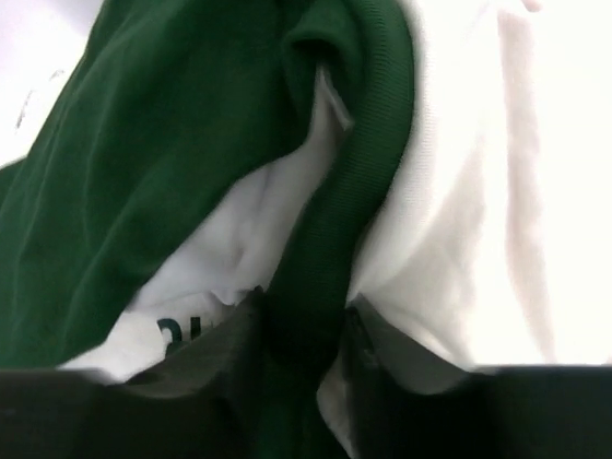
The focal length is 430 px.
Determine whether the spot at (x=228, y=295) is positioned at a distance of less than 0.28 m from the camera.
[A] Yes
[B] No
A
Report the depth value at the spot at (x=19, y=345).
[A] 0.160 m
[B] 0.075 m
A
what is distance of the spot at (x=434, y=36) to the camera
[A] 0.242 m
[B] 0.112 m
[C] 0.526 m
B
From the camera, how far is the spot at (x=26, y=59)?
[A] 0.050 m
[B] 0.023 m
[C] 0.230 m
[D] 0.107 m
C
